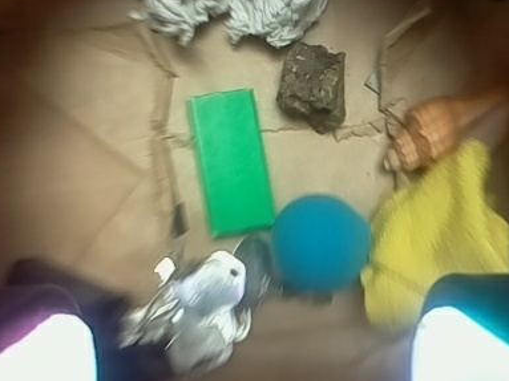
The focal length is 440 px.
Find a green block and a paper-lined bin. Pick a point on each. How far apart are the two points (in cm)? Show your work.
Green block: pixel (231, 162), depth ≈ 19.4 cm
Paper-lined bin: pixel (39, 167), depth ≈ 20.4 cm
Gap in the image plane ≈ 9.1 cm
Depth gap = 20.4 - 19.4 = 1.0 cm
Straight-line distance = √(gap in the image plane² + depth gap²) = √(9.1² + 1.0²) = 9.2 cm
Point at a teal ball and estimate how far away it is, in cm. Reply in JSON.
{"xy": [322, 246], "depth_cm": 17.8}
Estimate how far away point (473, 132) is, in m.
0.188
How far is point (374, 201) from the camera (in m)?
0.209
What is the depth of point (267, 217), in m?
0.193
